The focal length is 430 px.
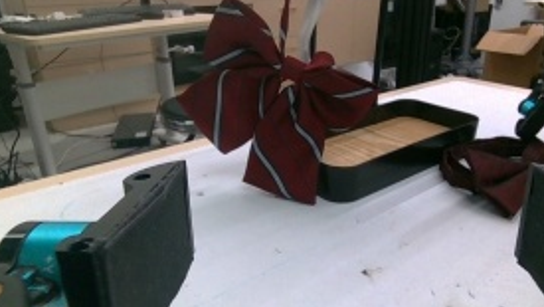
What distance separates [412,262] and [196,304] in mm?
129

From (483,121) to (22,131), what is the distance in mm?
2543

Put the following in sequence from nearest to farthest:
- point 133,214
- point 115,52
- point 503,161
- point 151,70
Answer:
point 133,214 < point 503,161 < point 151,70 < point 115,52

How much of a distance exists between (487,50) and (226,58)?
210.0 centimetres

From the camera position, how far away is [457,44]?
132.05 inches

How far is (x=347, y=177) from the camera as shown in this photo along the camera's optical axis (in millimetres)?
317

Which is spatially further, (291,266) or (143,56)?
(143,56)

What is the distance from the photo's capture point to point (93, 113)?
8.045ft

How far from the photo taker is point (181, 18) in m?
1.682

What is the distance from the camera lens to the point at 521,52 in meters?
1.955

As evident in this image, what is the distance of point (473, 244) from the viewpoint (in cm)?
26.9

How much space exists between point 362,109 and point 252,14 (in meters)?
0.102

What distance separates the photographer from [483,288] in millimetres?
229

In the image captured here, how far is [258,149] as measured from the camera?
13.06 inches

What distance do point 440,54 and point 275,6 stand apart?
1.309 m

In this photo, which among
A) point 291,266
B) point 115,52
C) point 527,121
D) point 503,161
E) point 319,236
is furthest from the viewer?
point 115,52

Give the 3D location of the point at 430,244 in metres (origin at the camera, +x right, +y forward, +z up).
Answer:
(0.104, 0.271, -0.060)

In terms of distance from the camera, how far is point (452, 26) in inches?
133.67

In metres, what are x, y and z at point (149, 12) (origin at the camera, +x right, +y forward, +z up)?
(-0.449, 1.655, 0.520)

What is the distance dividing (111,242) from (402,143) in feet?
1.219

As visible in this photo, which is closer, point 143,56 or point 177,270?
point 177,270

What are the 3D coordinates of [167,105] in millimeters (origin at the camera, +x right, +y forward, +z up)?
(-321, 1374, 146)

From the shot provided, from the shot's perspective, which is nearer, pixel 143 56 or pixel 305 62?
pixel 305 62
